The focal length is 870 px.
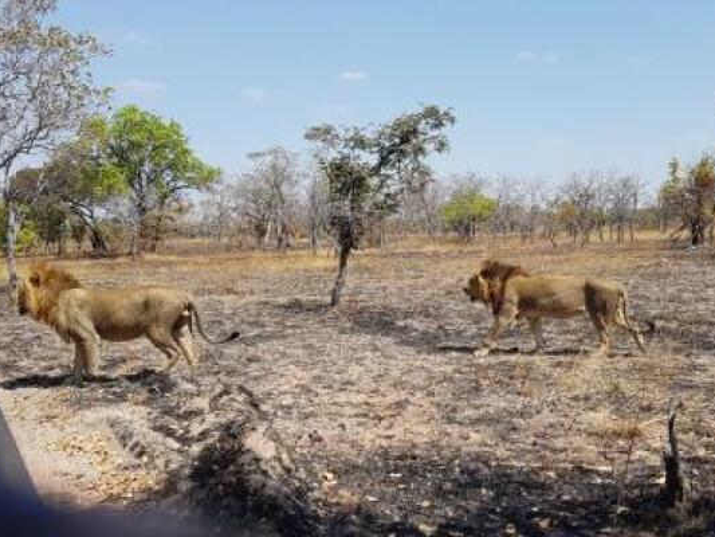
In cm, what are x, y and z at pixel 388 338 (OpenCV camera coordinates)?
(56, 126, 1555)

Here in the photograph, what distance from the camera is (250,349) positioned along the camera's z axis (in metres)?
14.2

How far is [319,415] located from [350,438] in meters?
1.03

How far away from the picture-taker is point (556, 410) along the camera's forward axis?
30.1ft

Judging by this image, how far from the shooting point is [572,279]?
13.6m

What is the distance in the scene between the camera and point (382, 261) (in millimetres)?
48729

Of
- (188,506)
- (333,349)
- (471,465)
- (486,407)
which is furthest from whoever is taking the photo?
(333,349)

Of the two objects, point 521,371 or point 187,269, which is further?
point 187,269

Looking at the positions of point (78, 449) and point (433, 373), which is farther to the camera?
point (433, 373)

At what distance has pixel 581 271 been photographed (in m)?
32.5

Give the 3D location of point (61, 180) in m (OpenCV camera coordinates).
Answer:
(-10.19, -3.02, 30.10)

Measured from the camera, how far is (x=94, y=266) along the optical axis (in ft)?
171

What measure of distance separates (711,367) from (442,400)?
13.5 feet

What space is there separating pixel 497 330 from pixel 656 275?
16.4 meters

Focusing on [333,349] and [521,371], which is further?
[333,349]

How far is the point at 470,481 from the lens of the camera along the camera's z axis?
6.78m

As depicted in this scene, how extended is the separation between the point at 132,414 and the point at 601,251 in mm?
45287

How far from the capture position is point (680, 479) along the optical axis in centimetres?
587

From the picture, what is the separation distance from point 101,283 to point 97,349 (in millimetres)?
24254

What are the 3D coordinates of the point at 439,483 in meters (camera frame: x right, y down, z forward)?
(0.64, 1.67, 6.72)

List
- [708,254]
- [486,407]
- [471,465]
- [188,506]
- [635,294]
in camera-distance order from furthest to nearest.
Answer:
[708,254] → [635,294] → [486,407] → [471,465] → [188,506]

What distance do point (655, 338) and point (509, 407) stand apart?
236 inches

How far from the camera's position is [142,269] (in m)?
46.7
